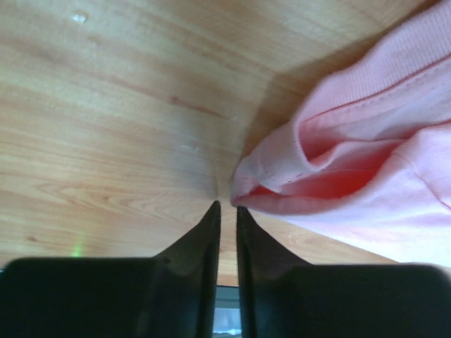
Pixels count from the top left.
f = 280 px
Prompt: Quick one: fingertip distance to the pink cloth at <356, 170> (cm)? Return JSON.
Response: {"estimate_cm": 6.7}

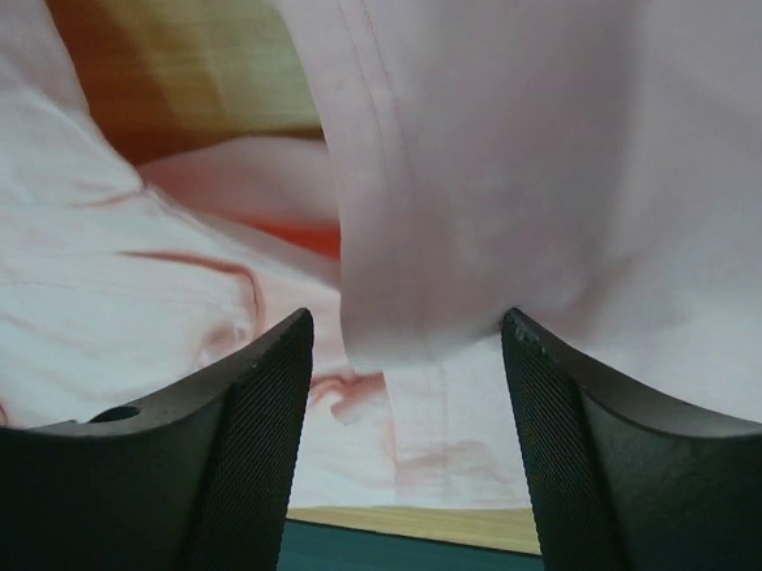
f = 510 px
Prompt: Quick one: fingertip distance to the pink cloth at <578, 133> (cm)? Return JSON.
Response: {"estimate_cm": 7.3}

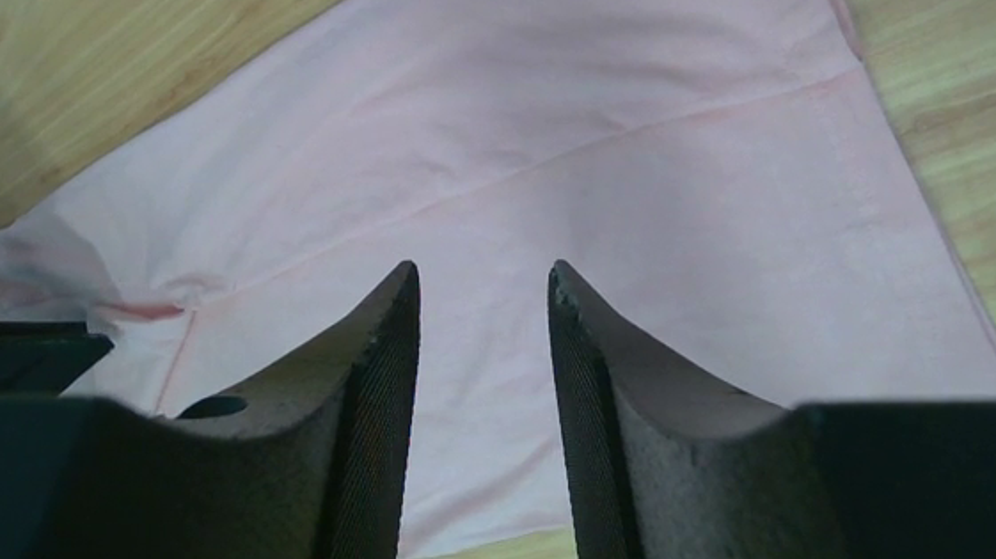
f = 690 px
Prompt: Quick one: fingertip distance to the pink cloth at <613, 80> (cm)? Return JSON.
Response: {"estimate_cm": 19.1}

